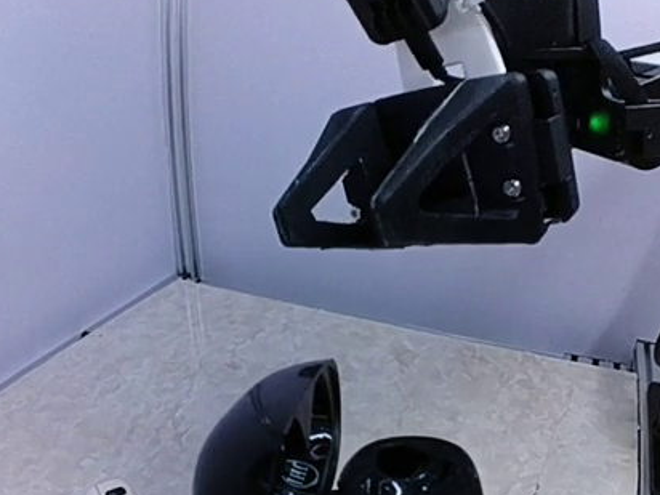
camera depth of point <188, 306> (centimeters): 81.2
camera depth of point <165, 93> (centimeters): 87.4
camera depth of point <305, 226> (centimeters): 19.9
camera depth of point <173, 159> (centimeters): 91.0
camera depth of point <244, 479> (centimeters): 7.9
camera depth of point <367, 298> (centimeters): 85.4
